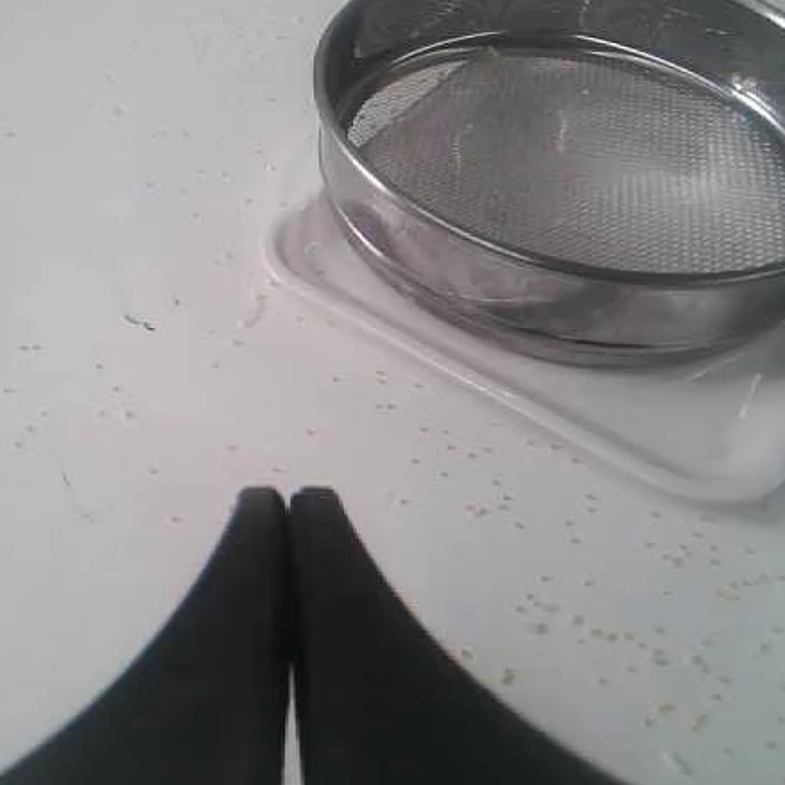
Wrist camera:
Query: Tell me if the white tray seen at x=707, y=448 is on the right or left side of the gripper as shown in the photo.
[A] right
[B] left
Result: [A] right
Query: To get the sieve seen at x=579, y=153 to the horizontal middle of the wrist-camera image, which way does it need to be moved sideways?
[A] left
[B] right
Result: [A] left
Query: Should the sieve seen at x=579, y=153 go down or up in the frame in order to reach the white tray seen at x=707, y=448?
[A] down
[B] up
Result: [A] down
